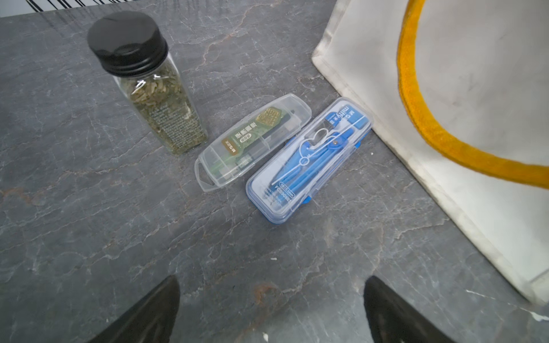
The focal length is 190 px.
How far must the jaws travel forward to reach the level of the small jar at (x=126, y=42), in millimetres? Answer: 75 millimetres
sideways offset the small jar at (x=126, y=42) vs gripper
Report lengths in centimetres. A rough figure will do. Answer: left by 9 centimetres
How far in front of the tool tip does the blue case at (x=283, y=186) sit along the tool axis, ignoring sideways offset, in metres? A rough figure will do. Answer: 0.09 metres
